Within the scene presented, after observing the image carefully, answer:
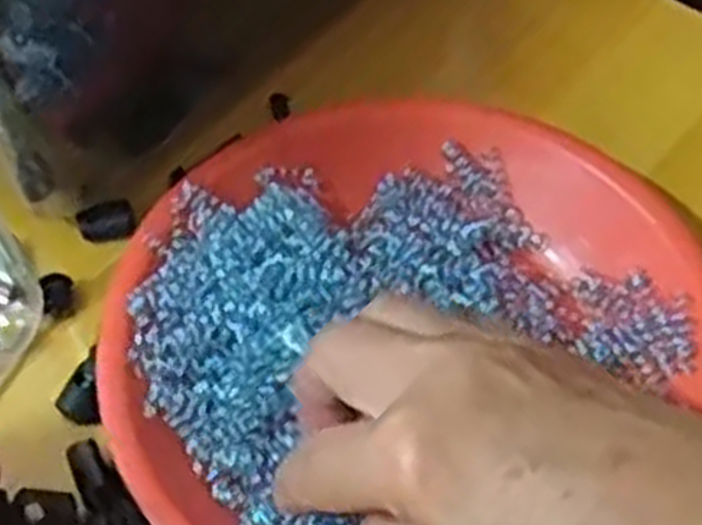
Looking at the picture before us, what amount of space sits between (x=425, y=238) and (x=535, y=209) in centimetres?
4.2

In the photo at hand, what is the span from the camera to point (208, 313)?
0.37 m

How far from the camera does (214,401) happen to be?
35.4 cm

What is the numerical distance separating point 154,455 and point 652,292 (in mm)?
169

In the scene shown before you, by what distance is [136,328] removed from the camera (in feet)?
1.18

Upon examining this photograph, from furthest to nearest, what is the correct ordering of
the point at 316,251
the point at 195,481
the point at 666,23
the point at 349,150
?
the point at 666,23
the point at 349,150
the point at 316,251
the point at 195,481

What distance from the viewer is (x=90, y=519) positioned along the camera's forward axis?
0.35m

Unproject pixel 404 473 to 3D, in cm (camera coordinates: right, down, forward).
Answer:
(1.2, 4.9, 26.5)

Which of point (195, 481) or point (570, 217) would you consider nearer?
point (195, 481)

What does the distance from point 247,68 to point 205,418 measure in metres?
0.16

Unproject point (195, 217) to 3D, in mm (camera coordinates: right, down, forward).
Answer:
(-53, -15, 385)

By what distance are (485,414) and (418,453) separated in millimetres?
18

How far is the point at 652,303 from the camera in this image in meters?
0.38

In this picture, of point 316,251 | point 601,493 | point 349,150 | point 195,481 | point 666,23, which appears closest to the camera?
point 601,493

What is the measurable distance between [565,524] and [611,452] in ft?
0.07

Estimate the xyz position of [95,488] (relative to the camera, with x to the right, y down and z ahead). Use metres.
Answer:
(-0.079, 0.070, 0.350)

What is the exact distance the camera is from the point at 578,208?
1.320ft

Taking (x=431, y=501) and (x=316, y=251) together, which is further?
(x=316, y=251)

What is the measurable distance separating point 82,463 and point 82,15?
138 mm

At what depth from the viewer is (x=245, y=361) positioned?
360 mm

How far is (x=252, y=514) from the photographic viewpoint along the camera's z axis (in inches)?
13.23

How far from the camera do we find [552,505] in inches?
10.07

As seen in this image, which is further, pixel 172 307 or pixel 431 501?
pixel 172 307
